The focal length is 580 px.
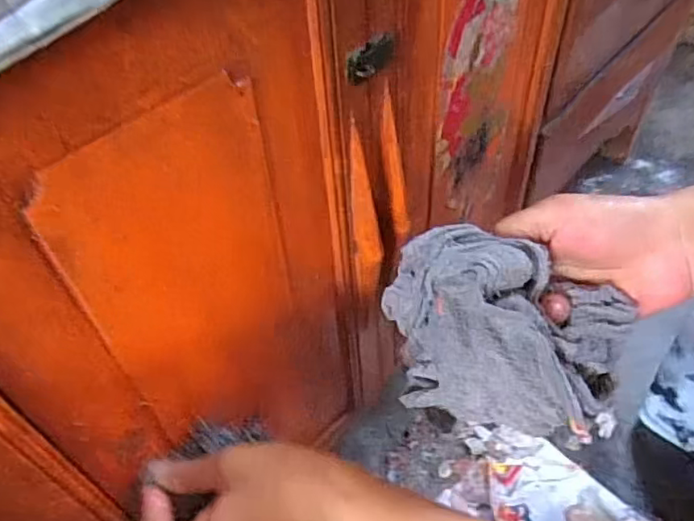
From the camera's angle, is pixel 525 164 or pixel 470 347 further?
pixel 525 164

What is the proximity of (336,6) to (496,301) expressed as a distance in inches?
6.96

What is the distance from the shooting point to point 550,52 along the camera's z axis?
1.874ft

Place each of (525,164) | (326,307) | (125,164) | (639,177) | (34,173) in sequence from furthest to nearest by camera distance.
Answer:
(639,177), (525,164), (326,307), (125,164), (34,173)

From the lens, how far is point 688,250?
0.319m

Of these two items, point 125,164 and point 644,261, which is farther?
point 644,261

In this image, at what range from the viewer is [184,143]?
276 millimetres

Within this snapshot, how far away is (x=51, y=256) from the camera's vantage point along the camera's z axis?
25.2cm

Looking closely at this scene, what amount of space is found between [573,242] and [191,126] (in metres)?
0.212

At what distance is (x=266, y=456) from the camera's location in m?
0.352

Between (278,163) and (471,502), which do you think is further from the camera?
(471,502)

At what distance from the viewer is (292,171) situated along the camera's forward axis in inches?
13.62

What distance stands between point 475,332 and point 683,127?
3.412 feet

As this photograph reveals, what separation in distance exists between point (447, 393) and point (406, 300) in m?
0.068

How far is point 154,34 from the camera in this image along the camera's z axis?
0.230 meters

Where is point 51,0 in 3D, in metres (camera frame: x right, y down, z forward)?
(-0.097, -0.086, 0.189)

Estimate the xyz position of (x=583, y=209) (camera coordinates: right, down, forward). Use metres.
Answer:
(0.130, -0.028, 0.319)

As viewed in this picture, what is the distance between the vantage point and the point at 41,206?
0.237 m

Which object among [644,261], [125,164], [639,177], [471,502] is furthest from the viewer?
[639,177]

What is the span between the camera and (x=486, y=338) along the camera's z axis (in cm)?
32.6

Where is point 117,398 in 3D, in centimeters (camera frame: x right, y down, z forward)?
(-13.0, 7.8, 32.7)

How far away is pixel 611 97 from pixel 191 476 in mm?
724

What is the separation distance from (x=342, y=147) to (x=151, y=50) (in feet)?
0.486
